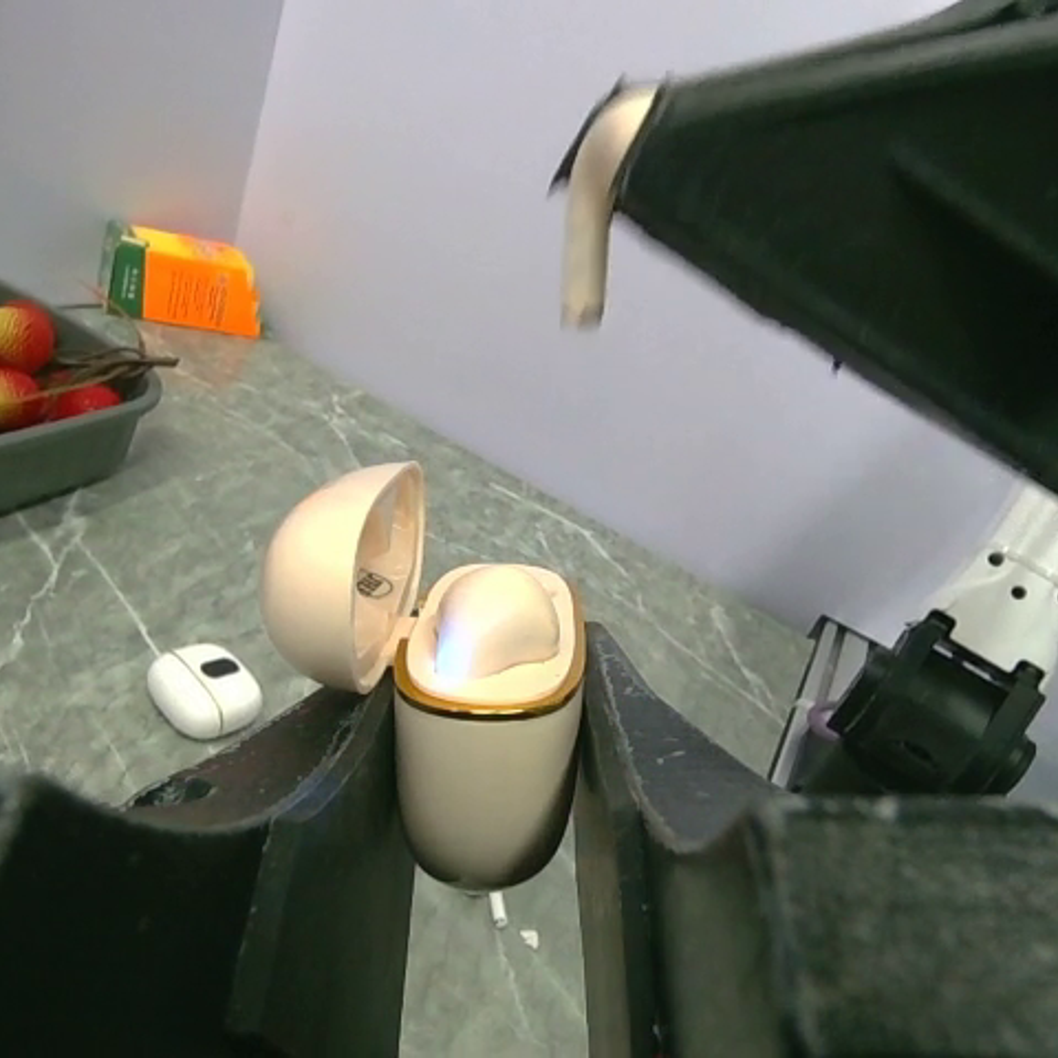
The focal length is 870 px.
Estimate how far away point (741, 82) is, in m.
0.106
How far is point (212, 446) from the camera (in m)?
0.651
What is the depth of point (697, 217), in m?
0.110
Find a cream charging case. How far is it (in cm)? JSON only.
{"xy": [486, 660], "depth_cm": 9.8}
